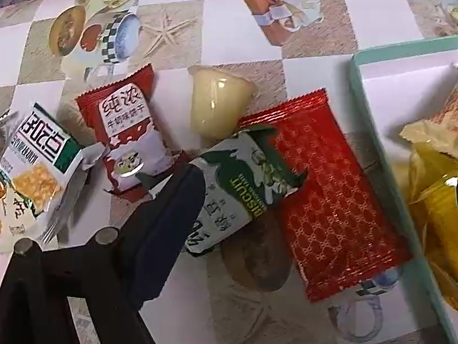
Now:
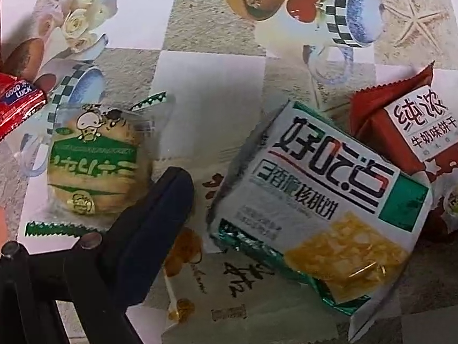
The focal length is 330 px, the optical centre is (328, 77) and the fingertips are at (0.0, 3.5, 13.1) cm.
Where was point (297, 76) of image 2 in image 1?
[78, 90]
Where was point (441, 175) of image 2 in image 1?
[119, 146]
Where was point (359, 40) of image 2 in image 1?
[119, 57]
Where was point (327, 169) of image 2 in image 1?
[37, 138]
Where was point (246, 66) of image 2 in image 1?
[54, 87]
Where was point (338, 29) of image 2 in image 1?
[107, 52]
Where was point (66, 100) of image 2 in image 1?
out of view
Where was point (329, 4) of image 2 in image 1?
[105, 35]
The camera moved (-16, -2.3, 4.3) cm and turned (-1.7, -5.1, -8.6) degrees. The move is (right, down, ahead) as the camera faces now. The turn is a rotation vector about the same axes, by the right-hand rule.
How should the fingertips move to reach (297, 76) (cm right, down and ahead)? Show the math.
Match in image 1: (78, 90)
Lens distortion: too large to triangulate
Depth: about 17.6 cm
Right of the camera = (x - centre x) * depth / focal length = (297 - 328) * 17.6 / 330 = -1.7 cm
Down from the camera = (y - centre y) * depth / focal length = (76 - 77) * 17.6 / 330 = -0.1 cm
Offset = (right, down, depth) - fingertips = (-1.7, -0.1, 17.6) - (0.0, 3.5, 13.1) = (-1.7, -3.6, 4.5) cm
If I closed now, would that point be between the fingertips? no
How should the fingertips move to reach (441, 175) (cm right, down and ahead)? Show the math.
Match in image 1: (119, 146)
Lens distortion: too large to triangulate
Depth: about 12.9 cm
Right of the camera: about 4.8 cm
Down from the camera: about 4.1 cm
Offset = (right, down, depth) - fingertips = (4.8, 4.1, 12.9) - (0.0, 3.5, 13.1) = (4.8, 0.6, -0.2) cm
If I closed now, would that point be between the fingertips? maybe
